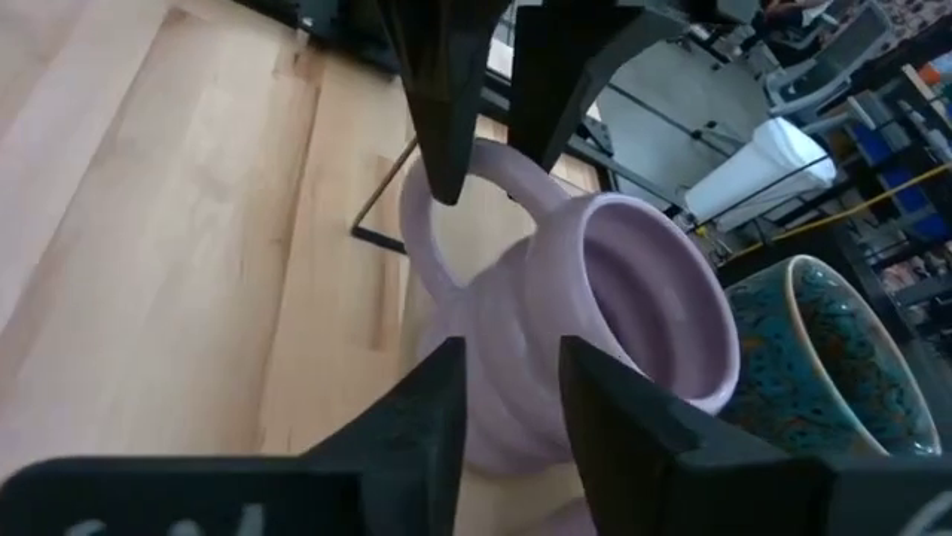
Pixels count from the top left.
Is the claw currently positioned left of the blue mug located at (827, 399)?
Yep.
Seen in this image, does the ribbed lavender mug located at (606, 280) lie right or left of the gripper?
Right.
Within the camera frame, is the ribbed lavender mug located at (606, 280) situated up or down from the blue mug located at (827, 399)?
Up.
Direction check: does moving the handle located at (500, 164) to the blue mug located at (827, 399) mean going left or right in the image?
Right.
